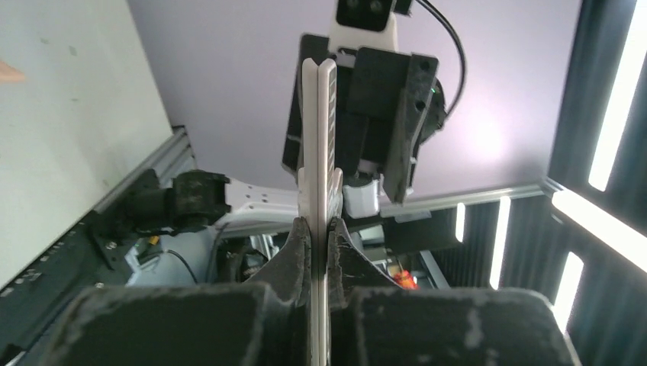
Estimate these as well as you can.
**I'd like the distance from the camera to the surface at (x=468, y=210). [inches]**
153.7 inches

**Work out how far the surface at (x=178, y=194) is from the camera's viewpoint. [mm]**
469 millimetres

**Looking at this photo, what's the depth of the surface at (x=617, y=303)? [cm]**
226.5 centimetres

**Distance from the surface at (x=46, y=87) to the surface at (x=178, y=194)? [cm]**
19.6 centimetres

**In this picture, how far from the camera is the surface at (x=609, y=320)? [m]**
2.336 metres

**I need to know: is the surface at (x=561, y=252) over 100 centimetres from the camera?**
yes

